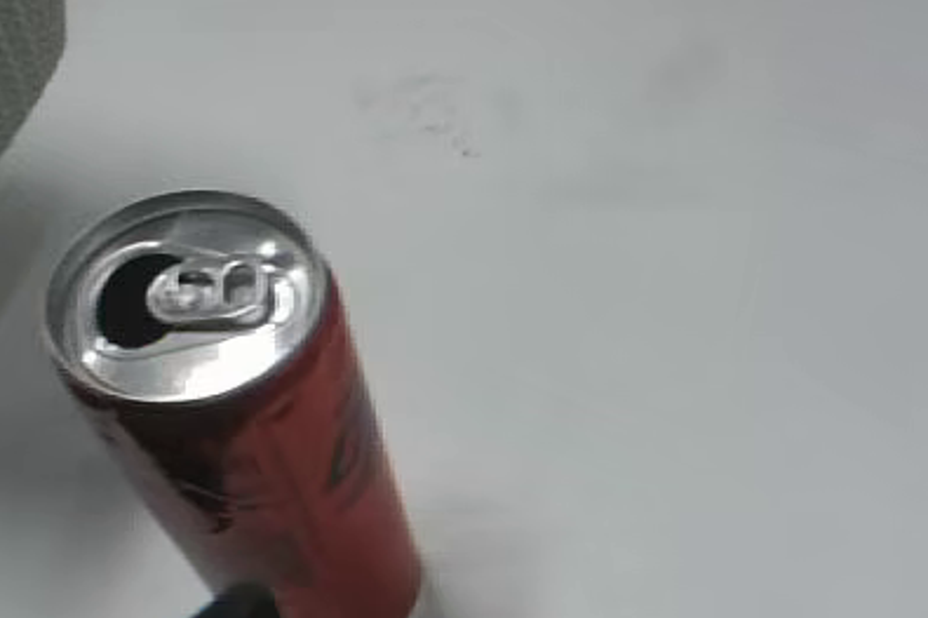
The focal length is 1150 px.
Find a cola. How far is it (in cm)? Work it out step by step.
Position in the image: (259, 440)
Endpoints: (141, 496), (359, 362)
Span in pixels = √((359 - 141)² + (496 - 362)²) = 256 px
Actual span ≈ 5.3 cm
Distance = focal length · actual span / span in pixels = 1150 · 5.3 / 256 = 23.8 cm
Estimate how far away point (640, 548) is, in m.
0.351
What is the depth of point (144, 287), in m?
0.227
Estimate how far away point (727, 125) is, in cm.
45.2
